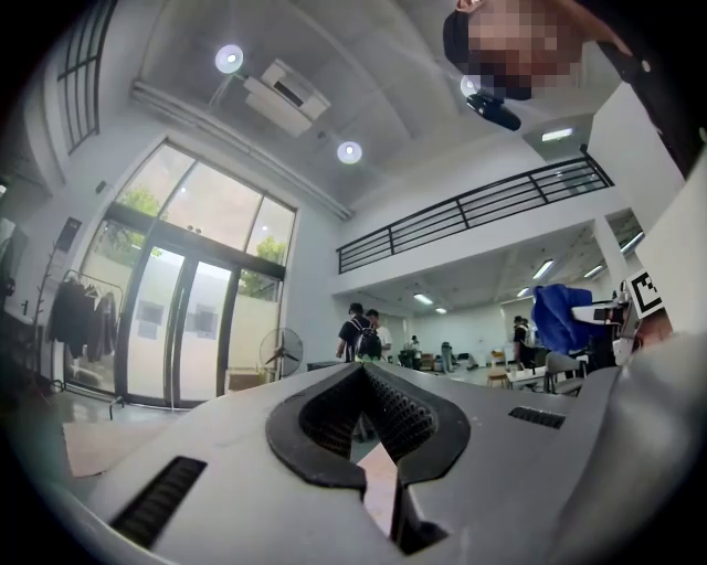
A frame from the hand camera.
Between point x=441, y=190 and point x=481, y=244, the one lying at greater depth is point x=441, y=190.
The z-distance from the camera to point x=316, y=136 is 3.33 metres.
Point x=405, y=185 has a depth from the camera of 3.73 metres.
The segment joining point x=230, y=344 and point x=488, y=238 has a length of 4.52 metres.
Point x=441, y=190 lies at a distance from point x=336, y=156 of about 2.89 metres.
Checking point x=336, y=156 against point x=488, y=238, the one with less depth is point x=488, y=238.
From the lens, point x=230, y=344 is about 2.31 metres away.
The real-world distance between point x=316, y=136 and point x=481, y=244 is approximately 4.39 metres.
